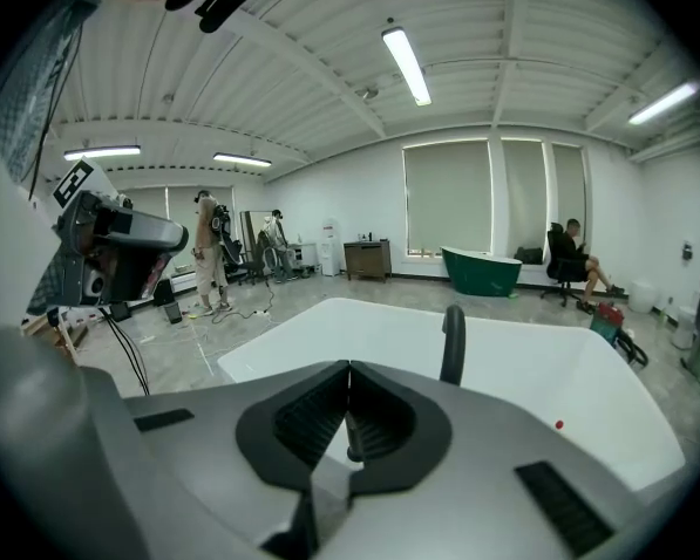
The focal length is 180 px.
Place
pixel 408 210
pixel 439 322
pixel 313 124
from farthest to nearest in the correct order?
pixel 408 210 → pixel 313 124 → pixel 439 322

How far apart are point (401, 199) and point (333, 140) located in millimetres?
1916

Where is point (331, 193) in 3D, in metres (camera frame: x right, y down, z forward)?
(-0.450, -2.076, 3.976)

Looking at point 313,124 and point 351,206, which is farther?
point 351,206

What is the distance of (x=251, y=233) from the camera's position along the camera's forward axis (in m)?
4.378

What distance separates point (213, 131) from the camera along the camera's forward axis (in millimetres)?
1921

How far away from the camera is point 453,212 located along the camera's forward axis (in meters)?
2.924

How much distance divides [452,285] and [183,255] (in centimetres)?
611.3

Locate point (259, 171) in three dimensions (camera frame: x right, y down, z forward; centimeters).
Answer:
(-256.7, -307.1, 420.6)

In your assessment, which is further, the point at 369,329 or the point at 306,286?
the point at 306,286

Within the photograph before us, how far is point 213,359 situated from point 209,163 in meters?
4.293

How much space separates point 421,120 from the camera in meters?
2.351

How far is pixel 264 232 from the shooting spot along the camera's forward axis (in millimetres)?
3606

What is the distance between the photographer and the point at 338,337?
1036mm

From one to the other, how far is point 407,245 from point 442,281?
101.8 cm

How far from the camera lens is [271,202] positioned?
16.503ft

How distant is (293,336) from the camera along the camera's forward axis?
82.6 centimetres

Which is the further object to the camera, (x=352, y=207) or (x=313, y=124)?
(x=352, y=207)

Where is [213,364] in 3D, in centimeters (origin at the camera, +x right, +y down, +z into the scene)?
(-122.0, 77.6, 127.8)

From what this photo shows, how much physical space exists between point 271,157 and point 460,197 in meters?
4.228

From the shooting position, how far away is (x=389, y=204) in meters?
3.416

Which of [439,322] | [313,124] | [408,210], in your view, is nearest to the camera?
[439,322]

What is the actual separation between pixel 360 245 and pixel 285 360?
2866mm
